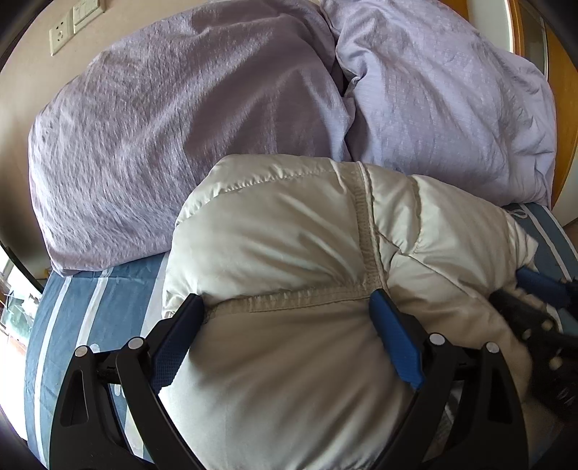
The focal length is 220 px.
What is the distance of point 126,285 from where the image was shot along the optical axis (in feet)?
0.81

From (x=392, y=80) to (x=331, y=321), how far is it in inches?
9.81

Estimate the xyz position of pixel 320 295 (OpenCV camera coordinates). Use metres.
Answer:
(0.016, 0.030, 0.110)

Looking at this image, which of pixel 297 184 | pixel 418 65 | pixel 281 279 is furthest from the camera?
pixel 418 65

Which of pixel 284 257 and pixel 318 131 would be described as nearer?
pixel 284 257

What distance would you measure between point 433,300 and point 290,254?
0.260 ft

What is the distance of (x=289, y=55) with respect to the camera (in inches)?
7.91

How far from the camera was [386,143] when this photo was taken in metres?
0.23

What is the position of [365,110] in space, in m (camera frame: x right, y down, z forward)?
(0.091, -0.151, 0.226)

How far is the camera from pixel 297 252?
0.11 meters

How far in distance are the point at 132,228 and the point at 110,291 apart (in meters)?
0.10

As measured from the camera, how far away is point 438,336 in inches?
2.67

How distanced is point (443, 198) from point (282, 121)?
181mm

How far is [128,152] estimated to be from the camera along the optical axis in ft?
0.61

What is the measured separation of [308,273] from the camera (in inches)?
4.29

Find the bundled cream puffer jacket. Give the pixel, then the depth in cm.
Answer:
[289, 235], 11.3 cm

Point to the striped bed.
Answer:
[90, 300]

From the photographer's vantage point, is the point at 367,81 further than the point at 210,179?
Yes

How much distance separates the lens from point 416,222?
11.8 cm
